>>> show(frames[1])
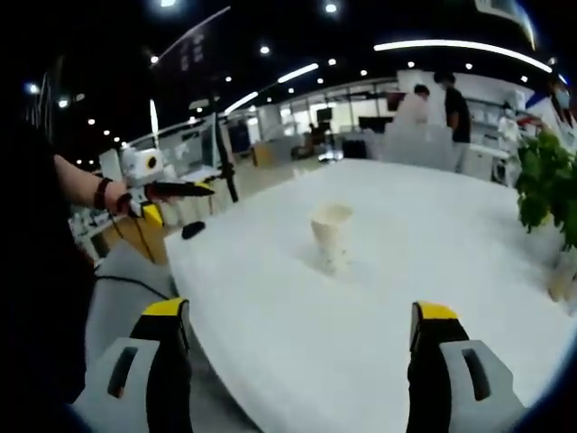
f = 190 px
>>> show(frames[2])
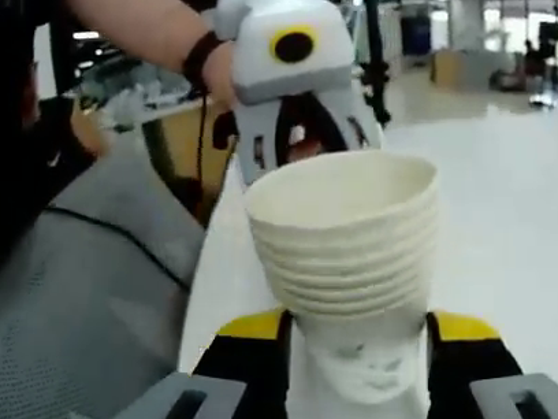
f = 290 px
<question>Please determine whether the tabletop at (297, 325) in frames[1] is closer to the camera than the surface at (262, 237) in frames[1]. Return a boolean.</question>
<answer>true</answer>
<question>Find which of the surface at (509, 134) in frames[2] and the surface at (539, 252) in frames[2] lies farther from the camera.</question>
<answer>the surface at (509, 134) in frames[2]</answer>
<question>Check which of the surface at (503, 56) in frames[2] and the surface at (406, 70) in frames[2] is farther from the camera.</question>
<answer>the surface at (406, 70) in frames[2]</answer>
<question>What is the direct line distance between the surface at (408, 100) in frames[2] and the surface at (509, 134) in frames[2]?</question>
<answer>406.1 cm</answer>
